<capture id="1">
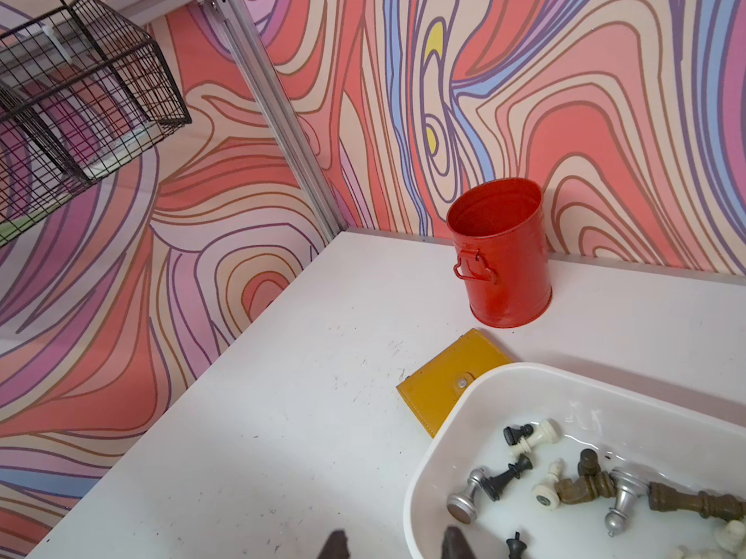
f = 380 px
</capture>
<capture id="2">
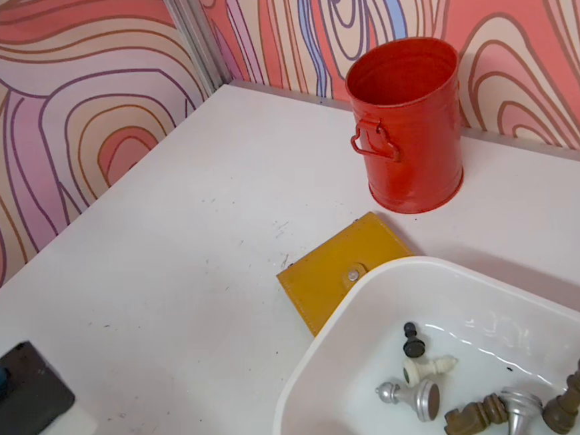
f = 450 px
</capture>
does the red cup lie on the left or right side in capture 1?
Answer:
right
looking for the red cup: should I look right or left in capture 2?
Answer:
right
